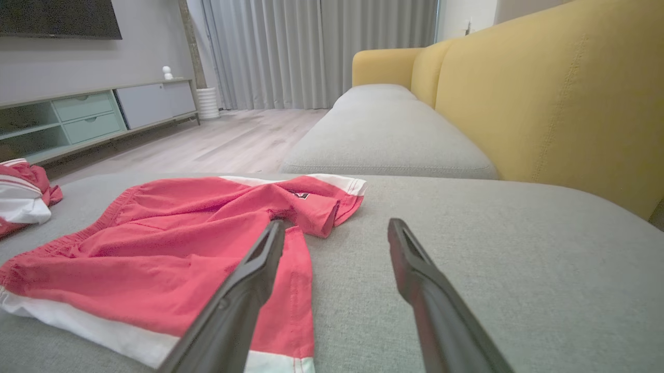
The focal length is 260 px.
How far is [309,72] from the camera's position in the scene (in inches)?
137.80

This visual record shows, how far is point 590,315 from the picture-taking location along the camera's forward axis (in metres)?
0.20

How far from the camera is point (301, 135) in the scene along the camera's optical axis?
229.5cm

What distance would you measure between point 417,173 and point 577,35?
1.250 feet

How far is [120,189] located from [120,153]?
2.14 metres

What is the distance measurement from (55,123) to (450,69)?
2.42 meters

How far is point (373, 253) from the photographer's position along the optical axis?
0.862 feet

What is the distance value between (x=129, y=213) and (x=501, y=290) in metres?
0.40

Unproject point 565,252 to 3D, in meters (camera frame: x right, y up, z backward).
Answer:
(0.242, -0.047, -0.259)

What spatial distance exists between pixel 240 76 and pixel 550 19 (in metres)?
3.92

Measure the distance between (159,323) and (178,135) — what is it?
110.91 inches

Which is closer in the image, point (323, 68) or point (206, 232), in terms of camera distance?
point (206, 232)

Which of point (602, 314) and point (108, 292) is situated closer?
point (602, 314)

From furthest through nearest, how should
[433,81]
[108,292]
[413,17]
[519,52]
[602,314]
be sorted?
[413,17] → [433,81] → [519,52] → [108,292] → [602,314]

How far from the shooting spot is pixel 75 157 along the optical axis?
6.598ft

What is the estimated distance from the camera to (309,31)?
3.28 meters

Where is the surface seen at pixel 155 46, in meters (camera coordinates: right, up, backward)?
(-1.881, 1.709, -2.628)

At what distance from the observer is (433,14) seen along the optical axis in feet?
9.91

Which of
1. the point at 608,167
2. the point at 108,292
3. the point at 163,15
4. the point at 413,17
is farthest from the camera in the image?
the point at 413,17

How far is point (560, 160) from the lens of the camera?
0.52m

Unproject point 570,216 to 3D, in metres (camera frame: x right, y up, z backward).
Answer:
(0.311, -0.012, -0.324)

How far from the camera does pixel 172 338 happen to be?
7.56 inches

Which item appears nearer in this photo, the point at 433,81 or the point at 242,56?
the point at 433,81
